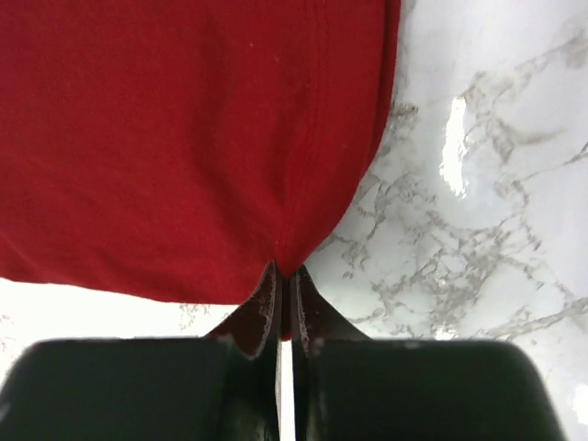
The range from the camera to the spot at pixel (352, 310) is 0.154m.
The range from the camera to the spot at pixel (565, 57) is 0.100m.
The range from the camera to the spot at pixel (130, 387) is 0.032m.
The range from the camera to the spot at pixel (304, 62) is 0.117m.
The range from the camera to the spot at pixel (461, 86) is 0.110m.
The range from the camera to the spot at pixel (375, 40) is 0.107m.
